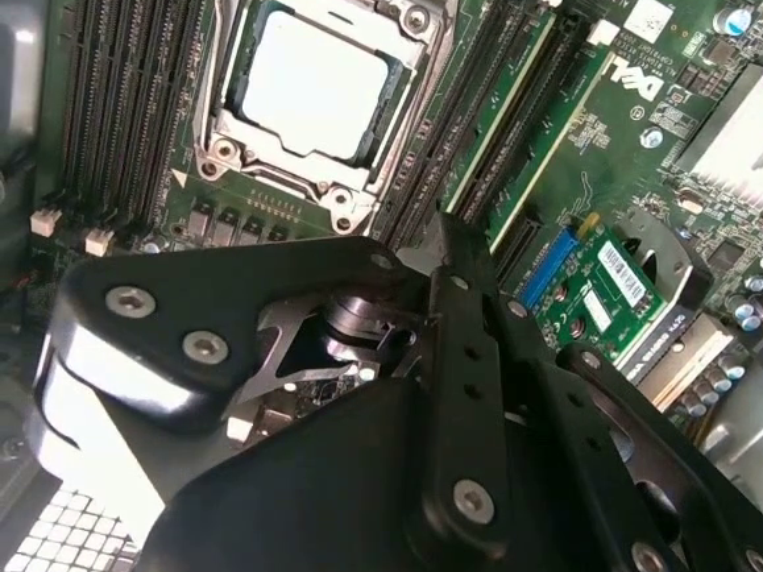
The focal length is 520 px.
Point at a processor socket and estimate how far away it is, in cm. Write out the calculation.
Location: (330, 57)
Endpoints: (205, 71), (422, 108)
Span in pixels = √((422 - 205)² + (108 - 71)²) = 220 px
True span ≈ 7.7 cm
Depth = focal length × true span / span in pixels = 520 × 7.7 / 220 = 18.2 cm
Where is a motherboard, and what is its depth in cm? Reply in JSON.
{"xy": [630, 119], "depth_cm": 19.4}
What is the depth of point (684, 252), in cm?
15.6
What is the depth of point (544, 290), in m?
0.219
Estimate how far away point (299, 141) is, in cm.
19.1
